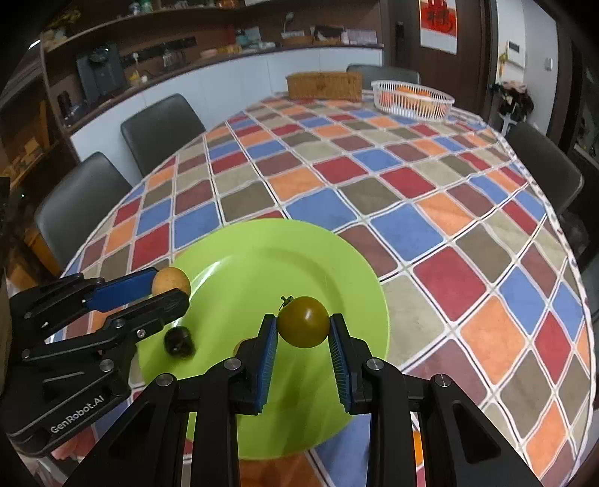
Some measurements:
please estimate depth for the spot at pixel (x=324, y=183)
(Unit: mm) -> Around 310mm.
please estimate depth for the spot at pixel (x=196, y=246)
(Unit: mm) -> Around 230mm.
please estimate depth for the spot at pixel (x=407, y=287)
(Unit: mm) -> Around 198mm.
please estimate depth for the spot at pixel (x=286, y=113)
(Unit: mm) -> Around 564mm.
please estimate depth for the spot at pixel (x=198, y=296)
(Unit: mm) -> Around 207mm.
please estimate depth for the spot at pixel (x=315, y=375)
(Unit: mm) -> Around 153mm.
